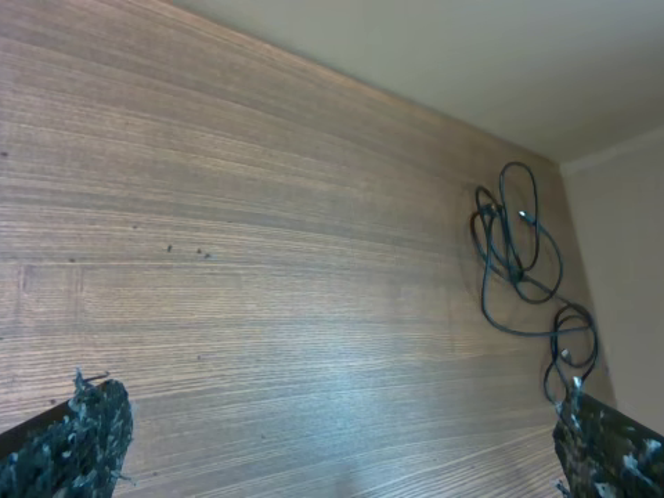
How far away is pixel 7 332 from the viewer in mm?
314

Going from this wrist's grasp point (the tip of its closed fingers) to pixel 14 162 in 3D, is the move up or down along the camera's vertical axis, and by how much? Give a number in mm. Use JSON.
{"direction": "up", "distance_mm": 99}

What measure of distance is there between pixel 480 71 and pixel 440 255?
0.266 metres

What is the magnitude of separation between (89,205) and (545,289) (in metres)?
0.721

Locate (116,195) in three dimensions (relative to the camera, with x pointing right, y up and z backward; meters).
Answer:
(-0.179, 0.044, -0.382)

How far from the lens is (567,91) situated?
689mm

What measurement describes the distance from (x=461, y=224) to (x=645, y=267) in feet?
1.417

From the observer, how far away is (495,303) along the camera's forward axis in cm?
67.7

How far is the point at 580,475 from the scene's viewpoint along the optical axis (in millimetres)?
85

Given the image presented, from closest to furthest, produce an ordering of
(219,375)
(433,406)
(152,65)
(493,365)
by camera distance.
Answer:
(219,375) → (152,65) → (433,406) → (493,365)

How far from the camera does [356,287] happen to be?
0.515 m

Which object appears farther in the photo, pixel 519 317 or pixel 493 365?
pixel 519 317

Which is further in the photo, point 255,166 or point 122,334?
point 255,166

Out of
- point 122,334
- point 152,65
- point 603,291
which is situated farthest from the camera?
point 603,291

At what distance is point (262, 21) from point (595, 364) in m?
0.816

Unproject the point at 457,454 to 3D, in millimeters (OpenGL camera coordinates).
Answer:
(155, -253, -544)

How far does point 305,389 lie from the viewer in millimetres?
441

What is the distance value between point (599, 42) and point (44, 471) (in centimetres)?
72.0

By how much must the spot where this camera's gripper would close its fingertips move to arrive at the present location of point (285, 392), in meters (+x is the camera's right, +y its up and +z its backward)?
(-0.047, -0.102, -0.333)

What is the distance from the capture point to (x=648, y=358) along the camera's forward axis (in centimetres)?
80.6

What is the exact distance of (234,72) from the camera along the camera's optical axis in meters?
0.490

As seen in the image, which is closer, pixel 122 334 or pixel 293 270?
pixel 122 334

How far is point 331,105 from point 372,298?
0.247m

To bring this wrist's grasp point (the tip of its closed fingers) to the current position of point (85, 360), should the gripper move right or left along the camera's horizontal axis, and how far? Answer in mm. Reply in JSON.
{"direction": "left", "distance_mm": 185}

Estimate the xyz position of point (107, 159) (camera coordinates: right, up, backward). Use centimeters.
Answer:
(-18.9, 7.5, -38.4)

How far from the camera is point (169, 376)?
36.9 centimetres

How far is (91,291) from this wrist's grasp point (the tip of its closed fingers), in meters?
0.318
